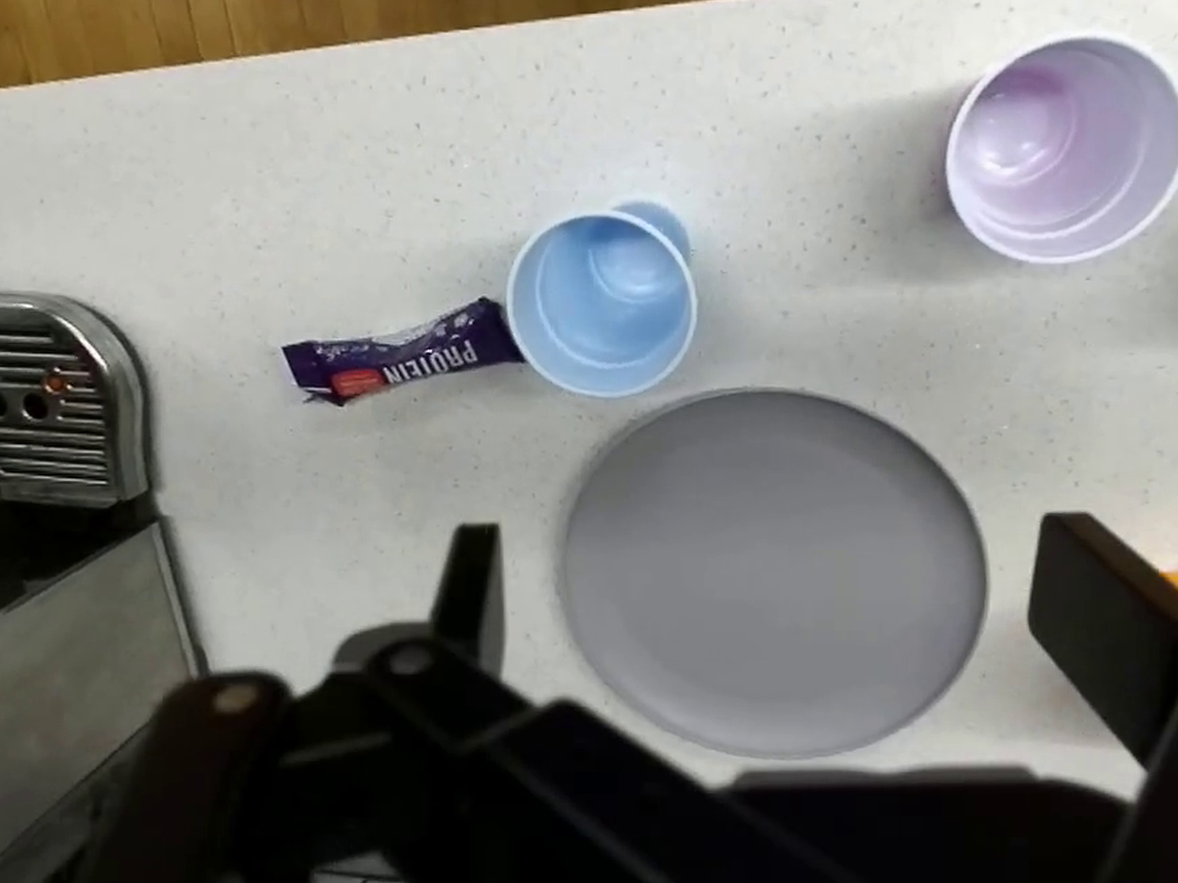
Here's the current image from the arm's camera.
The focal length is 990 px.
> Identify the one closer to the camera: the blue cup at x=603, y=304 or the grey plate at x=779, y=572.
the blue cup
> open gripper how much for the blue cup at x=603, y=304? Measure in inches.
3.7 inches
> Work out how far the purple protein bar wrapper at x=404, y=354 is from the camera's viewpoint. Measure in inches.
23.5 inches
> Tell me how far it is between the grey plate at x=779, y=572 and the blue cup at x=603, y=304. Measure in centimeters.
21.2 centimeters
